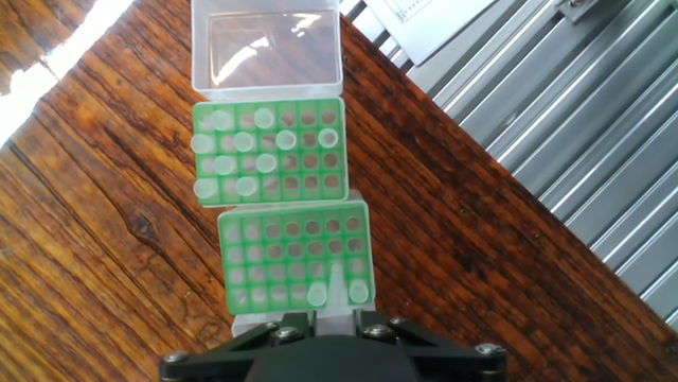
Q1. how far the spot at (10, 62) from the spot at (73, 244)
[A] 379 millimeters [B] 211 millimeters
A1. [B]

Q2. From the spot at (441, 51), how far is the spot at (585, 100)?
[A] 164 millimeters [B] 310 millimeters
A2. [A]

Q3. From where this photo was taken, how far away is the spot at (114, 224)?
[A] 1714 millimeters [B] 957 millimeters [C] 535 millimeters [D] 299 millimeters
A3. [C]

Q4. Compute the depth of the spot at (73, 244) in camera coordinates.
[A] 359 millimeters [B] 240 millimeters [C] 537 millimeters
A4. [C]

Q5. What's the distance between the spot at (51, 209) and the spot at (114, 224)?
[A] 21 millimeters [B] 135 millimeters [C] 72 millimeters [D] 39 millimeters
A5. [C]

